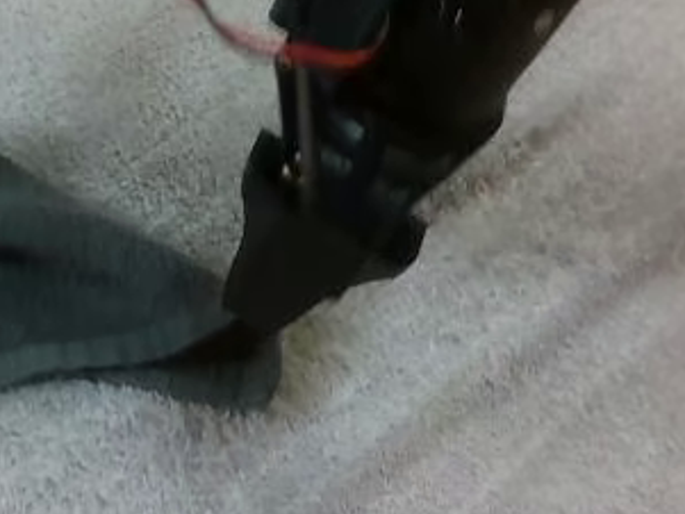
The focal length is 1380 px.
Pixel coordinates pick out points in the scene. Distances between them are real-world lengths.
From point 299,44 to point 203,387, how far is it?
0.508 feet

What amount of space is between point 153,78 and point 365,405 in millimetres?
149

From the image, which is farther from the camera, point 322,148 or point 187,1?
point 187,1

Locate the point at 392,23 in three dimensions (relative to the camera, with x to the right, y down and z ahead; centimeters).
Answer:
(1.1, -5.1, 30.3)

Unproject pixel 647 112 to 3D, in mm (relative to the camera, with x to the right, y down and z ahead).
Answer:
(117, -56, 546)

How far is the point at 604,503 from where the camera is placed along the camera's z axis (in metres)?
0.446

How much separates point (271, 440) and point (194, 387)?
0.098 feet

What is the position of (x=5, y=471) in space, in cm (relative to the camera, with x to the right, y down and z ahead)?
(-10.1, 6.5, 41.1)

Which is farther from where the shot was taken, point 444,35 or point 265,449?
point 265,449

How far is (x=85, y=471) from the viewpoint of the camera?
0.417 metres

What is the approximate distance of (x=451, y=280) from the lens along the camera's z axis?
0.483 m

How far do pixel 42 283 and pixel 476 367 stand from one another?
14.6cm

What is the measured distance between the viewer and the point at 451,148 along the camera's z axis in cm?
32.6

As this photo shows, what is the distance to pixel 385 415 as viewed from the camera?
448 millimetres

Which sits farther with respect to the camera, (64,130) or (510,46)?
(64,130)

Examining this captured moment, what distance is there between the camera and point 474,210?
0.502m

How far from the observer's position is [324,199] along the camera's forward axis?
1.104ft

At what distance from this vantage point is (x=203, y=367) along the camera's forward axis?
0.443 meters

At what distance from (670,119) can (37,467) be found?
280 mm

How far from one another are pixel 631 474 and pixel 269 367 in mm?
121

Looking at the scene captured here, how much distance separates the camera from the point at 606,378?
0.473 metres
